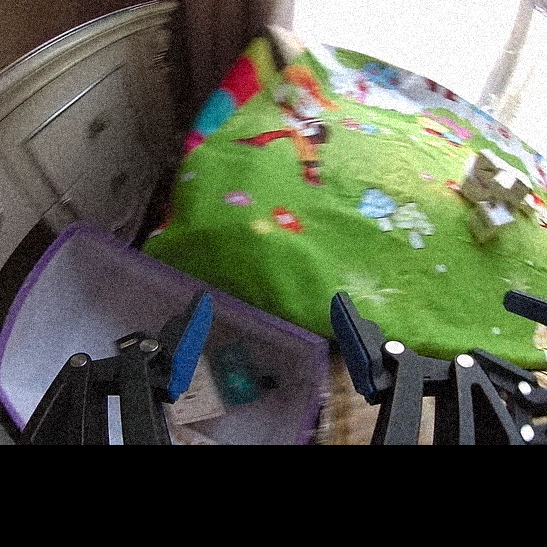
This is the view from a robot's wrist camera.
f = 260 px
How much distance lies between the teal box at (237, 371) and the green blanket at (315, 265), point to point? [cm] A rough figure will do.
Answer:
14
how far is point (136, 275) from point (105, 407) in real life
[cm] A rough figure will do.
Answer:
26
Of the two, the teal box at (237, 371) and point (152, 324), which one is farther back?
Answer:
point (152, 324)
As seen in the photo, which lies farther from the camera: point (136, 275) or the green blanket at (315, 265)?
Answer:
point (136, 275)
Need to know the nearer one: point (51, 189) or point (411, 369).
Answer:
point (411, 369)
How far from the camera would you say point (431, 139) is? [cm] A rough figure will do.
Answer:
41
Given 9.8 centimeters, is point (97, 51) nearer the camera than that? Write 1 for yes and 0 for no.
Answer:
0
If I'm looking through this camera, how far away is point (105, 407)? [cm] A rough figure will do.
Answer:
5
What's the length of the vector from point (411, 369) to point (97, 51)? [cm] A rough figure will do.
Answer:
44
